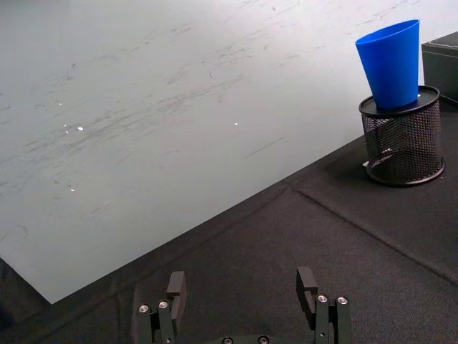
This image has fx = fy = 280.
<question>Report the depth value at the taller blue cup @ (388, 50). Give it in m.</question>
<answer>0.295 m</answer>
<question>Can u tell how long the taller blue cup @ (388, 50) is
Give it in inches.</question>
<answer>3.7 in</answer>
